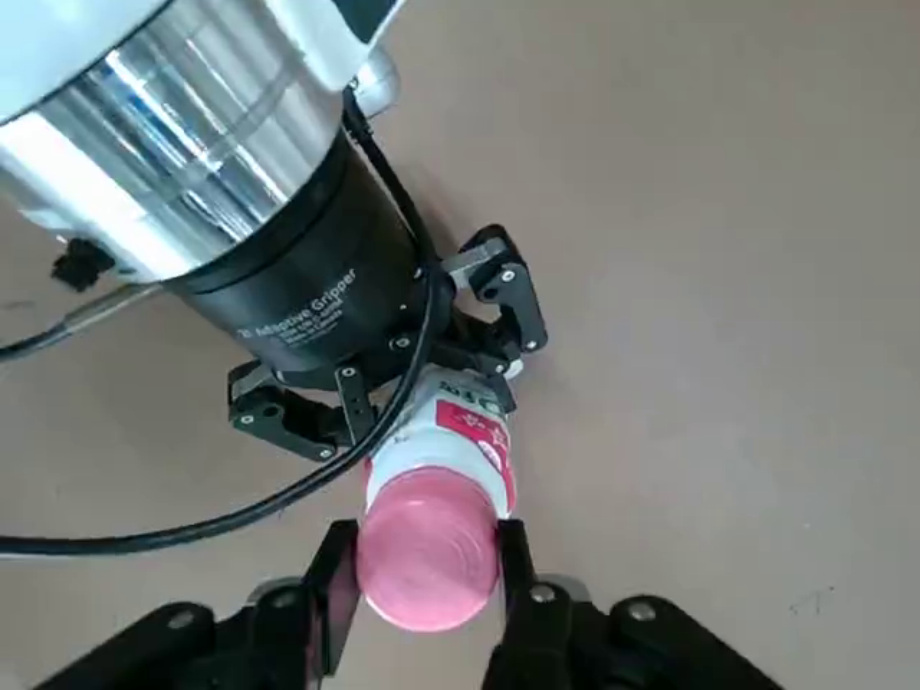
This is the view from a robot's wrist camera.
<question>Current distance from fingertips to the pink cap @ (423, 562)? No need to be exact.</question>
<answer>1 cm</answer>
